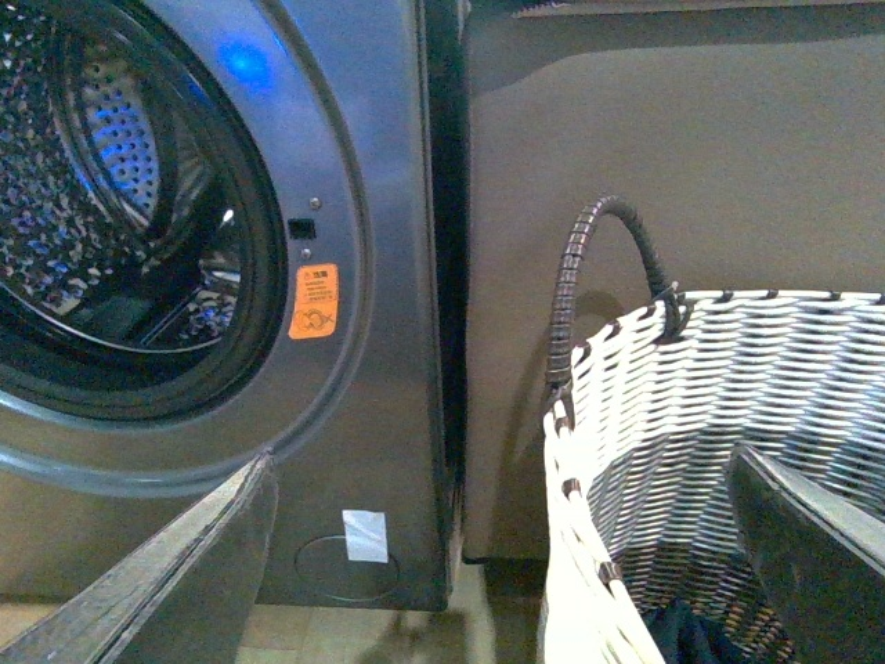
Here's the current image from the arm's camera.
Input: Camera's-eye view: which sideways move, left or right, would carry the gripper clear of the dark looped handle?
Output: Left.
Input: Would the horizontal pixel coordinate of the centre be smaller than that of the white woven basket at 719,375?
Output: Yes.
